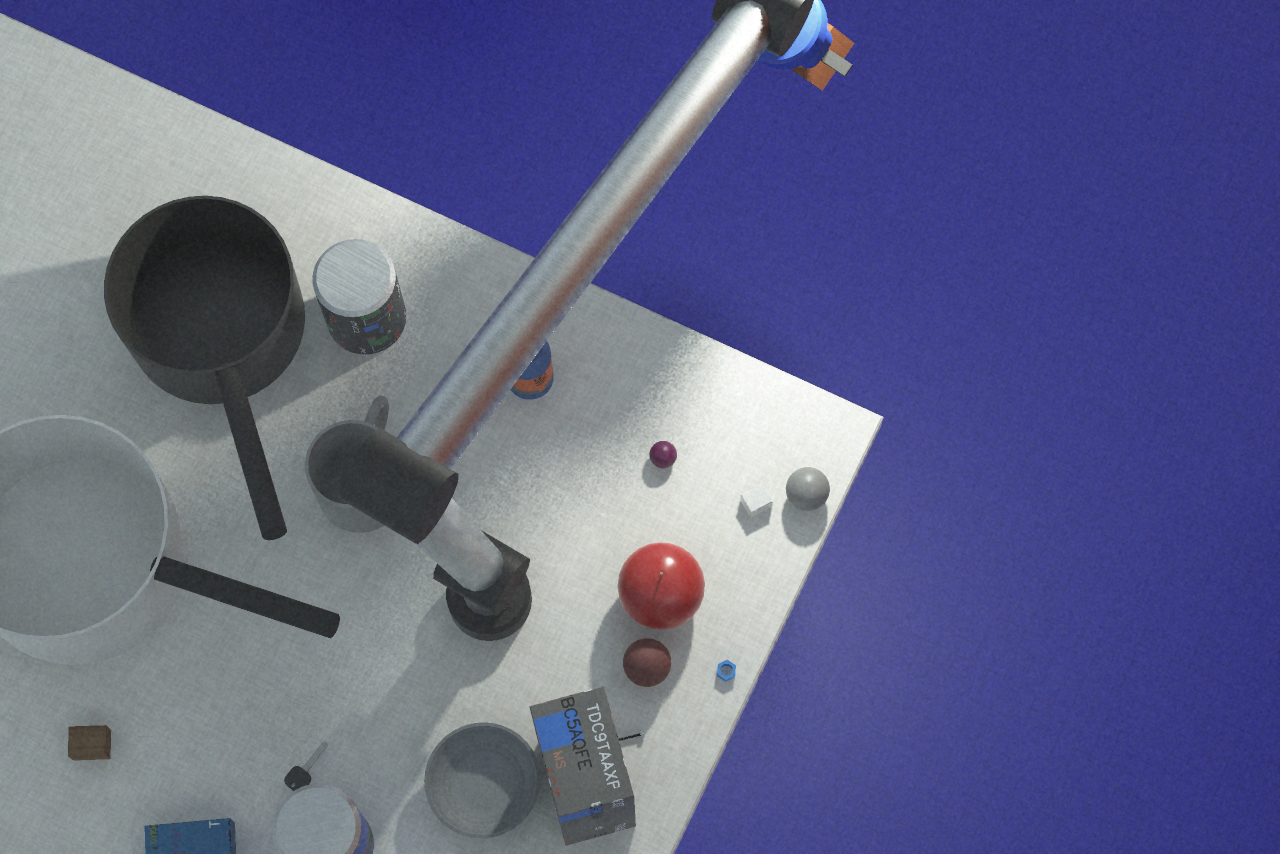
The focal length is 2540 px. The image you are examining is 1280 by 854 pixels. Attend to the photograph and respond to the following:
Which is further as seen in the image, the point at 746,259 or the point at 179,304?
the point at 746,259

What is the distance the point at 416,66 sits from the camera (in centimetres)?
334.2

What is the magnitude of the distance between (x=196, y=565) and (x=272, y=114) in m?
1.169

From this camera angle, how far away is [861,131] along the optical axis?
3.310m

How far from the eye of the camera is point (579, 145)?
130.17 inches

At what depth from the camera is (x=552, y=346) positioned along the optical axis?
92.39 inches

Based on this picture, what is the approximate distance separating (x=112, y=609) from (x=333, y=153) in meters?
1.161

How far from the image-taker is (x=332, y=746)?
7.334 ft

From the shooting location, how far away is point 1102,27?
10.999ft

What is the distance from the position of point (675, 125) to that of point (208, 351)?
61.9 cm

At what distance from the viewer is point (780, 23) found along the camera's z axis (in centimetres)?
199.3

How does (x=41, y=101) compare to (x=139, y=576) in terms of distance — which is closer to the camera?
(x=139, y=576)

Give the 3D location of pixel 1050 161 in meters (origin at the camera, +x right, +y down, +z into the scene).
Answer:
(0.533, -0.345, 3.295)

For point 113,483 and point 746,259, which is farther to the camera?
point 746,259

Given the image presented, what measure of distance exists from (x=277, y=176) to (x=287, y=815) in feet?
2.078

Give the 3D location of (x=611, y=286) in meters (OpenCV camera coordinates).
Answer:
(-0.036, -0.180, 3.247)

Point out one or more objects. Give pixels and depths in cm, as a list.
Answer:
- ball [807, 489]: 226.3 cm

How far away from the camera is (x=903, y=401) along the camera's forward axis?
3.198 meters
